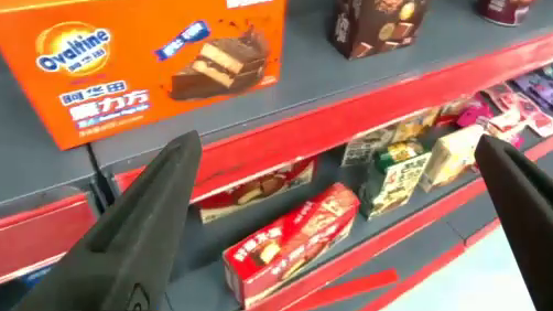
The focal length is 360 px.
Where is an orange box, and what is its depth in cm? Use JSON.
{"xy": [129, 45], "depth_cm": 21.9}
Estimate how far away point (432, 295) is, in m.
1.280
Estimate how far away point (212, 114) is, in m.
0.278
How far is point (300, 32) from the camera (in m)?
0.369
